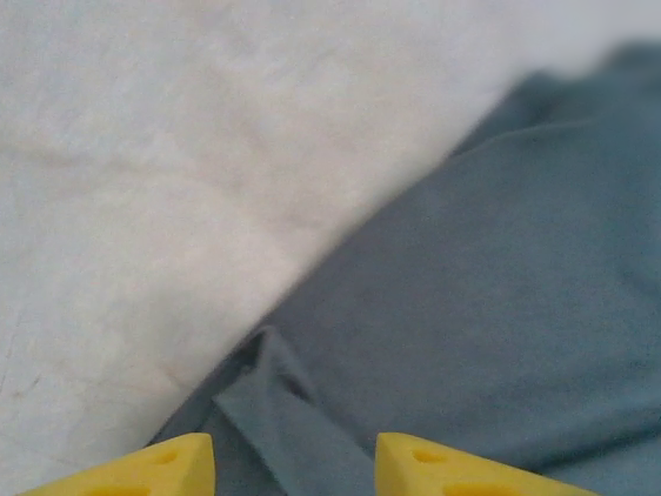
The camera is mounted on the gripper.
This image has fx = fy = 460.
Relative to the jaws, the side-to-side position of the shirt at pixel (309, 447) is 7 mm right.
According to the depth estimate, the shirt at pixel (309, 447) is 190 mm from the camera.
